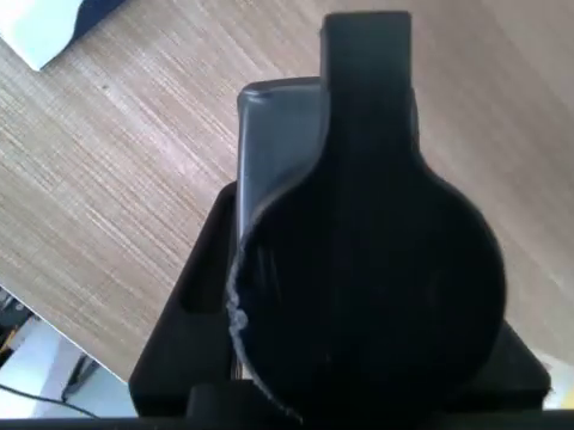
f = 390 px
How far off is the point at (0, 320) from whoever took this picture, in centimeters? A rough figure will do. About 91 cm.
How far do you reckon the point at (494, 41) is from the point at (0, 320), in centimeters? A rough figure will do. About 112 cm.
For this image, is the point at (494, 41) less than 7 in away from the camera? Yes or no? No.
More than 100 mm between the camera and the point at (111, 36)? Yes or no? Yes.
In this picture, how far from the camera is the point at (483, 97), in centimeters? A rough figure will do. About 30 cm.
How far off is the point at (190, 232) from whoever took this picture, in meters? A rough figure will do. About 0.25 m.
